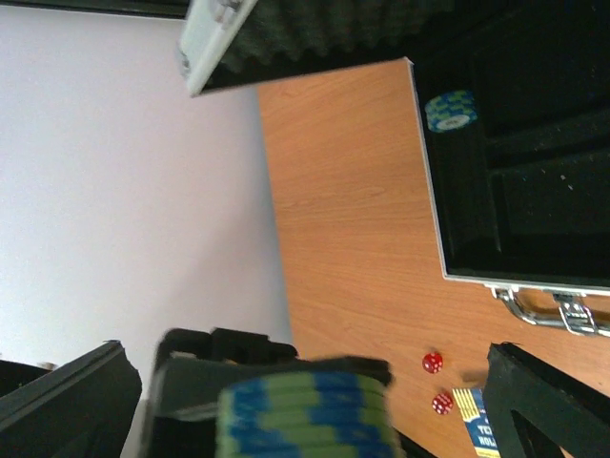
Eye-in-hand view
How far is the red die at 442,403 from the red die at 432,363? ~4.6 centimetres
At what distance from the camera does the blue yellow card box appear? ~36.3 centimetres
